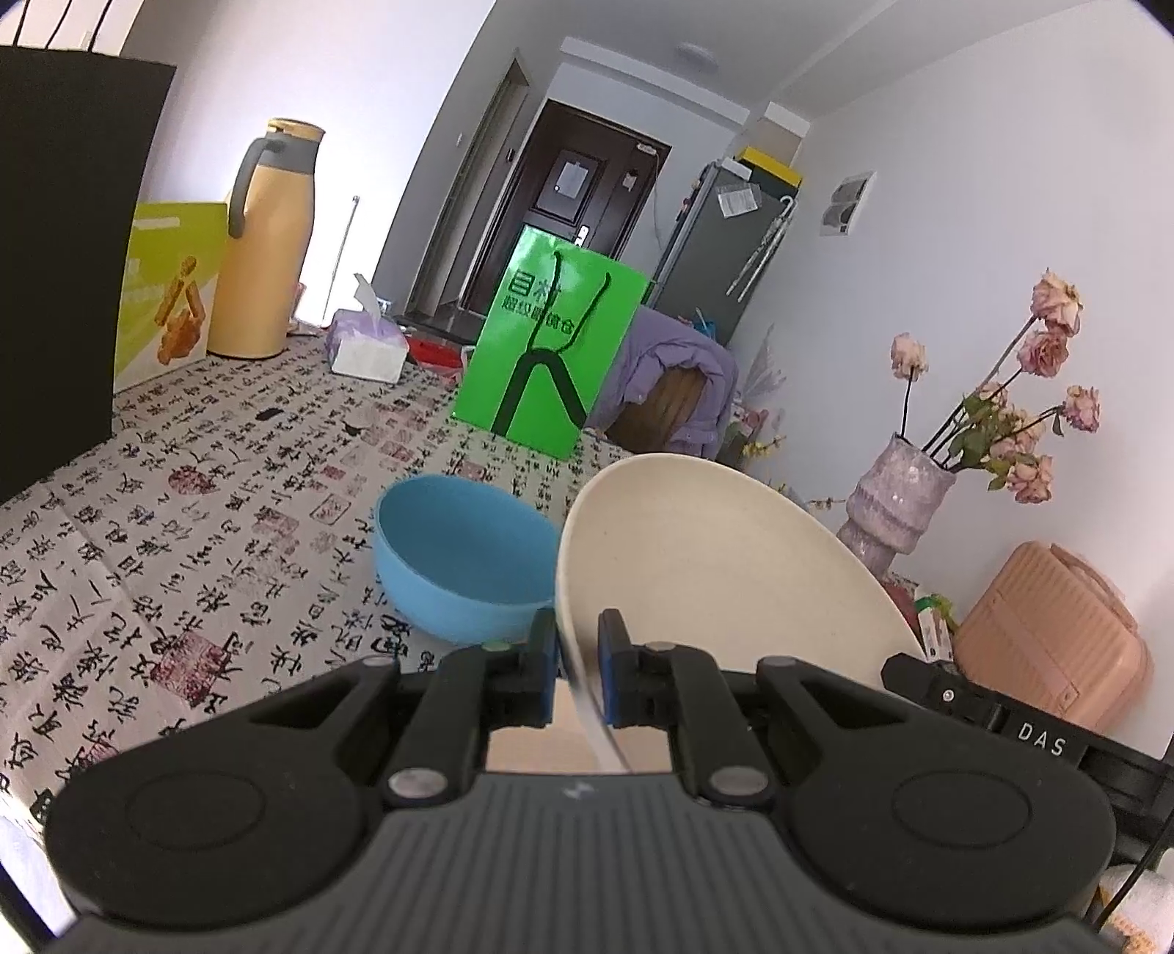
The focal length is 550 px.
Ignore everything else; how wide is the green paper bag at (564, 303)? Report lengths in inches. 7 in
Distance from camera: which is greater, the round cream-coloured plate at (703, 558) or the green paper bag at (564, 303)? The green paper bag
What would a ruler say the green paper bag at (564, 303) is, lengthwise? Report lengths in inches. 11 in
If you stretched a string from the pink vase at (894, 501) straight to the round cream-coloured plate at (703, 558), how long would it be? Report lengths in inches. 26 in
